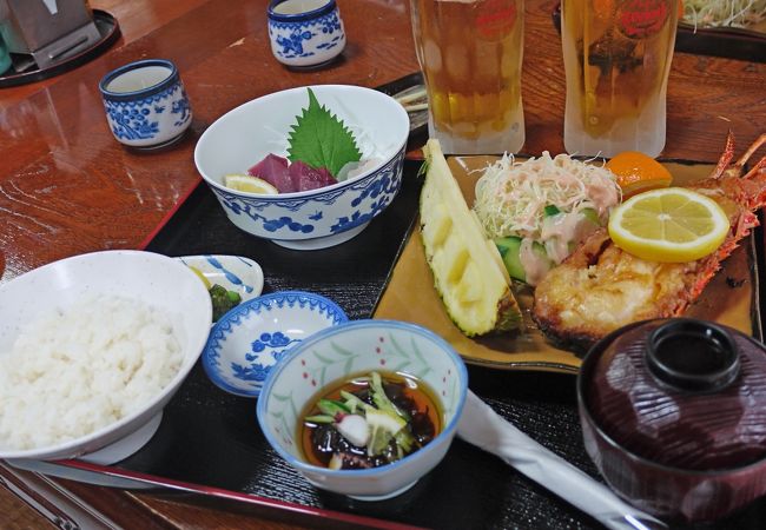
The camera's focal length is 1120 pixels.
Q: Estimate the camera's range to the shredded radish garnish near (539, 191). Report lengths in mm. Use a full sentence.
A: The distance from the camera to the shredded radish garnish near (539, 191) comes out to 744 millimeters.
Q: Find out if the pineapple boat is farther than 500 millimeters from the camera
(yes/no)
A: Yes.
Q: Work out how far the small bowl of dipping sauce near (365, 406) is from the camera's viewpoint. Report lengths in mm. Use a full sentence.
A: The small bowl of dipping sauce near (365, 406) lies at roughly 609 millimeters from the camera.
